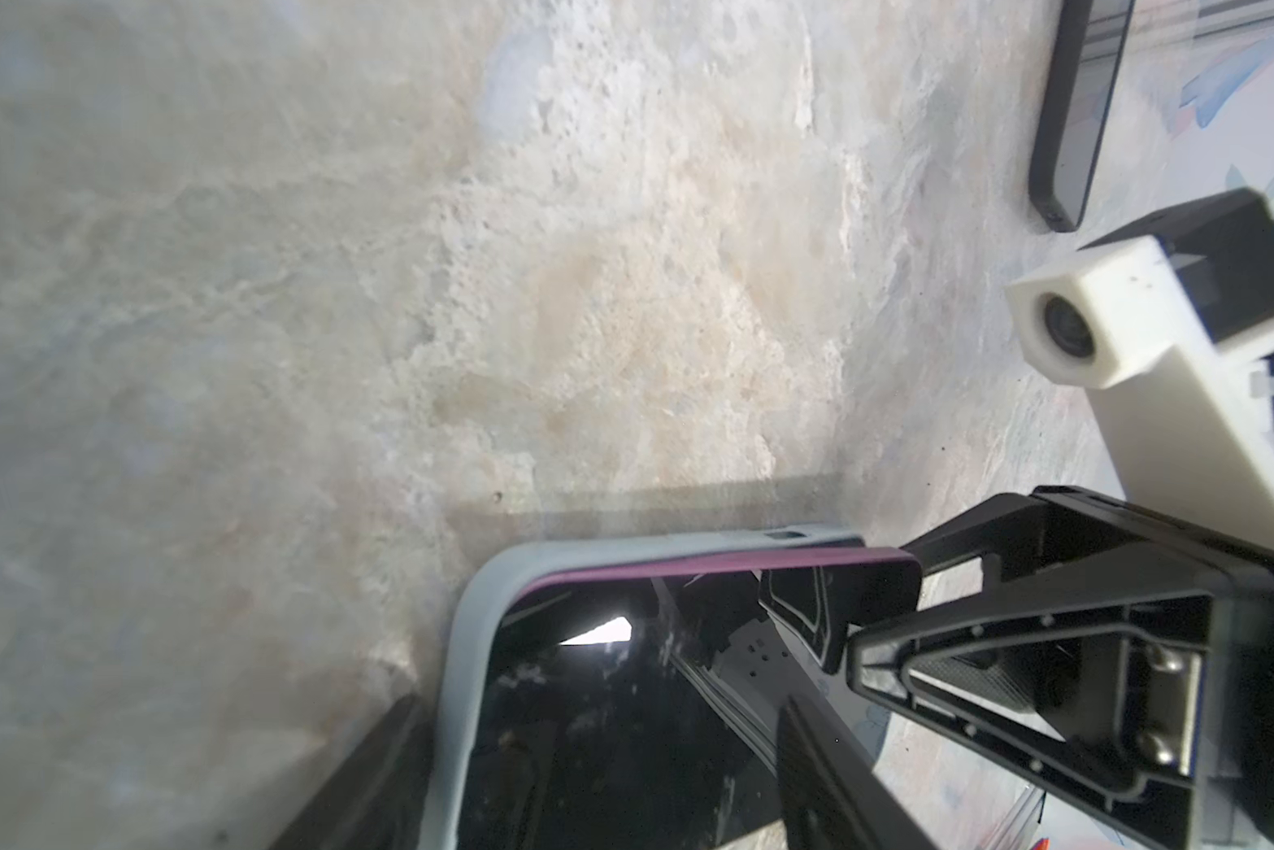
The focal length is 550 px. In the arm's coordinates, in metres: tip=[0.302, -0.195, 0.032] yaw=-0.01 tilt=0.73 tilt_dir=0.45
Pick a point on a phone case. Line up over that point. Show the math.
Phone case: at (461, 664)
Where the gripper would land: (565, 698)
Error right in the image ≈ -0.017 m
Error up in the image ≈ 0.010 m
Image right, in the arm's axes = (cos(yaw), sin(yaw)) = (cos(-0.01), sin(-0.01)) = (1.000, -0.010)
Image up, in the arm's axes = (-sin(yaw), cos(yaw)) = (0.010, 1.000)
Move = error right × image right + error up × image up = -0.017 × (1.000, -0.010) + 0.010 × (0.010, 1.000) = (-0.017, 0.010) m
New position = tip + move = (0.302, -0.195) + (-0.017, 0.010) = (0.285, -0.185) m
Distance to move = √((-0.017)² + 0.010²) = 0.01972 m
Lined up before moving (within 0.02 m)? 0.01972 < 0.02, so yes
